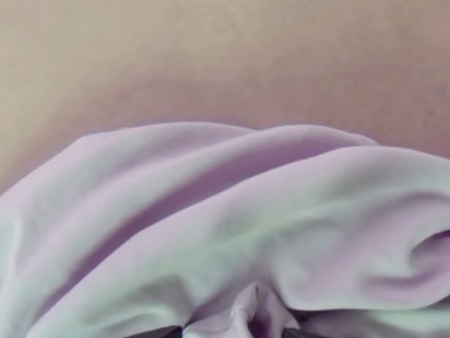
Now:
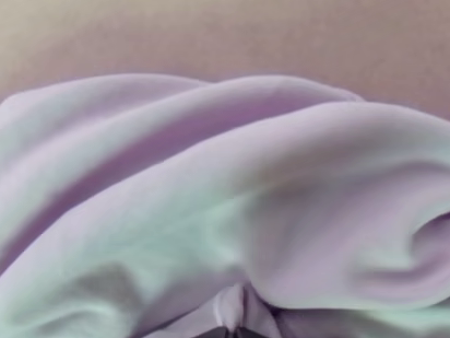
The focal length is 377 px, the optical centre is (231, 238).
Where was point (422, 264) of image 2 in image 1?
[420, 273]
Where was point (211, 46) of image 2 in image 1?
[251, 97]
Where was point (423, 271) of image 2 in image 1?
[421, 279]
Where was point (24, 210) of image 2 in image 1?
[100, 230]
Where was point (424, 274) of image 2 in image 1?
[422, 280]
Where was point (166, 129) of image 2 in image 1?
[219, 168]
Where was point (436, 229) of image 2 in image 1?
[433, 245]
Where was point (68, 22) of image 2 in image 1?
[128, 72]
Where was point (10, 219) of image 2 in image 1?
[87, 237]
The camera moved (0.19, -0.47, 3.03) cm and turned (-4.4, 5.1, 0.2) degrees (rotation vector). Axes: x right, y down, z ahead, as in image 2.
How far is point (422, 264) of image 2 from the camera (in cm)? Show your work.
Same point in image 1: (420, 273)
Lens distortion: too large to triangulate
Depth ≈ 9.9 cm
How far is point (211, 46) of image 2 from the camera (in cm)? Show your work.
Same point in image 1: (251, 97)
Lens distortion: too large to triangulate
Depth ≈ 12.7 cm
